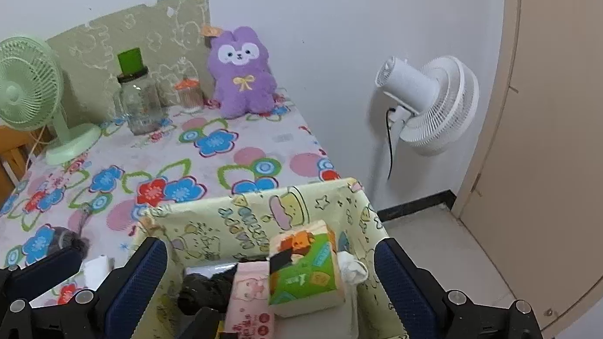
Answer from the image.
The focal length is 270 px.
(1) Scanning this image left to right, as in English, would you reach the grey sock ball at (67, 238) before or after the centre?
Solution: Before
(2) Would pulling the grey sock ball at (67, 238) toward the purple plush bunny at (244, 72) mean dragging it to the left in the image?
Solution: No
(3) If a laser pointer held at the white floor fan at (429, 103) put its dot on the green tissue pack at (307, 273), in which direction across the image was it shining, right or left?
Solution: Left
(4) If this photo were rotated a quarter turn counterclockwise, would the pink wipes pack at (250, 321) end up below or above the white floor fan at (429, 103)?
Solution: Below
